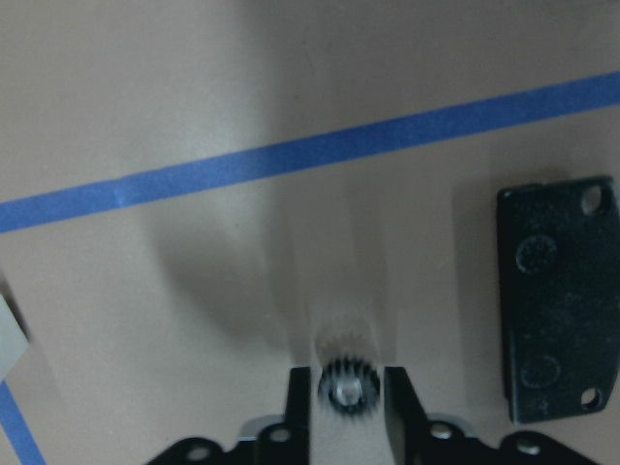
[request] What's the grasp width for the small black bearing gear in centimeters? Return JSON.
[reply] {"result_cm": 2.1}
